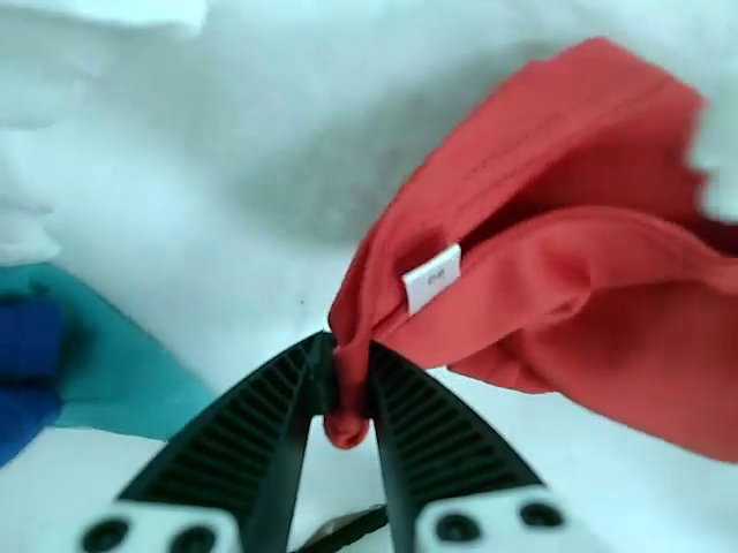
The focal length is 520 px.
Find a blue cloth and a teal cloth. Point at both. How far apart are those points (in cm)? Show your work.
Blue cloth: pixel (31, 325), depth ≈ 15.0 cm
Teal cloth: pixel (121, 385), depth ≈ 17.3 cm
Difference across the image ≈ 2.7 cm
Depth difference = 17.3 − 15.0 = 2.3 cm
Distance = √(difference across the image² + depth difference²) = √(2.7² + 2.3²) = 3.5 cm
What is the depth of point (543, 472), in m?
0.235
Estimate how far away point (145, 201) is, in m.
0.151
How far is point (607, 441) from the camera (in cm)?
22.4
